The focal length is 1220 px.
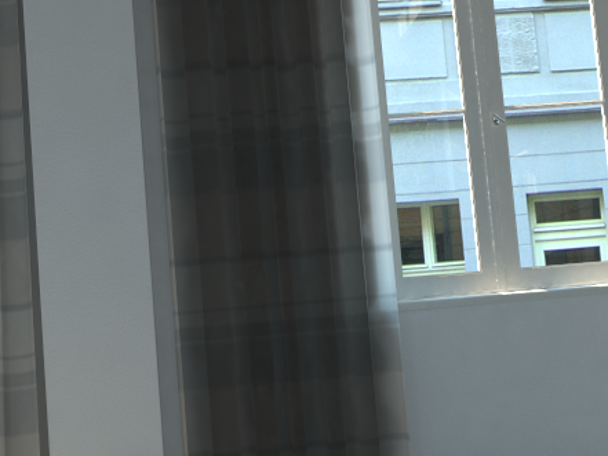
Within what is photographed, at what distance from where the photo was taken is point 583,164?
4.57 m

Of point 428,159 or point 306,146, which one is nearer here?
point 306,146

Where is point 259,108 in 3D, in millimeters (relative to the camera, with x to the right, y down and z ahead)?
(-156, -426, 4320)

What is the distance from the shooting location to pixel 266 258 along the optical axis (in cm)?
429

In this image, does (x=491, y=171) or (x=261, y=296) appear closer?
(x=261, y=296)

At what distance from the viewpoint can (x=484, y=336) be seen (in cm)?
438

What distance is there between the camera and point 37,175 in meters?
4.15

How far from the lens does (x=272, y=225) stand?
429 cm

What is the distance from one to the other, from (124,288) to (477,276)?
4.23 feet

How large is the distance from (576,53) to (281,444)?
1.82m

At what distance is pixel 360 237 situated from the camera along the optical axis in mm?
4237

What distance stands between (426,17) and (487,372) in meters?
1.33

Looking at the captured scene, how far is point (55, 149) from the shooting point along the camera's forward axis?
416 cm

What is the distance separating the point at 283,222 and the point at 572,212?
1.13 meters

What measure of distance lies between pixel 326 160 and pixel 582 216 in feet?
3.27

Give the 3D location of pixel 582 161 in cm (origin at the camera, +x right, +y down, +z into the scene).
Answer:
(104, -25, 457)

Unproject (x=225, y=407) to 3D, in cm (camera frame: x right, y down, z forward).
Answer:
(-26, 60, 414)

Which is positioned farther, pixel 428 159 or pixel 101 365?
pixel 428 159

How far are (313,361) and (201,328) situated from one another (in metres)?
0.41

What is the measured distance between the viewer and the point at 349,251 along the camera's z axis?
422cm

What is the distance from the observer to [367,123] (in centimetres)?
437
